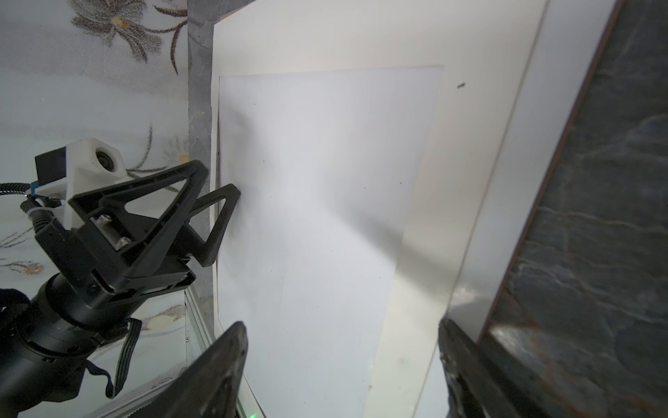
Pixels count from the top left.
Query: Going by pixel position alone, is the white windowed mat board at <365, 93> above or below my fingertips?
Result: above
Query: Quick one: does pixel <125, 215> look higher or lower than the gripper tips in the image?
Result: higher
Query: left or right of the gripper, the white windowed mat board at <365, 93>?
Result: right
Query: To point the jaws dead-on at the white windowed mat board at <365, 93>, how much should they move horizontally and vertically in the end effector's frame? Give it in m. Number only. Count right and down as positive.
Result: 0.013, -0.080
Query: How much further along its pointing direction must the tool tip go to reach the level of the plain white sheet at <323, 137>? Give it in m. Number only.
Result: 0.075
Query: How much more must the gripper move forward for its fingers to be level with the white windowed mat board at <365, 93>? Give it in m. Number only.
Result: 0.059
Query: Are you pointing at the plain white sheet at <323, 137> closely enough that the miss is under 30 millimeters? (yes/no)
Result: no
